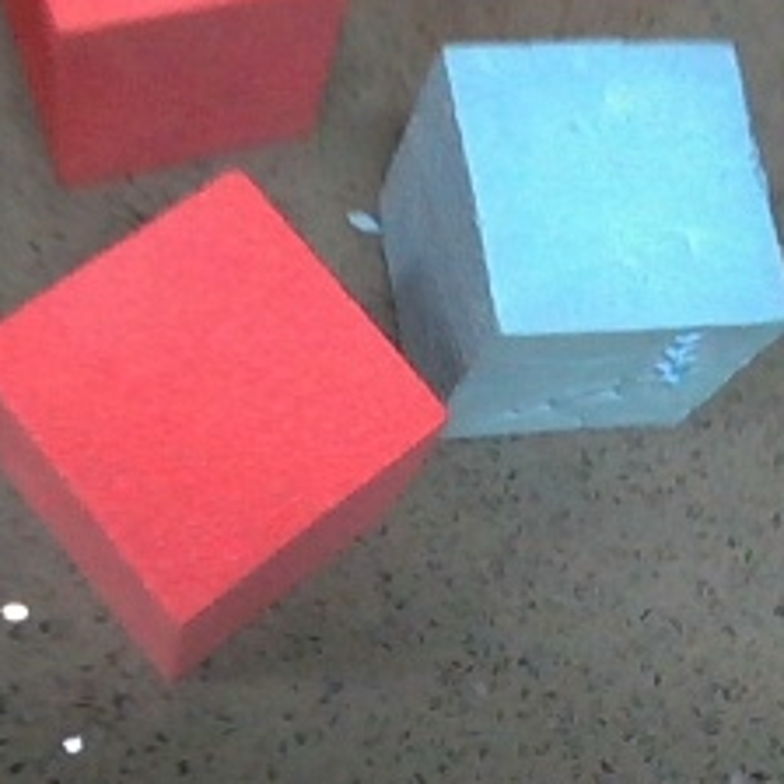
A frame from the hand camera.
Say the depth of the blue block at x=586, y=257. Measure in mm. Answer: about 249 millimeters
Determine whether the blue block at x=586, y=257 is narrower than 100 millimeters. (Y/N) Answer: Y
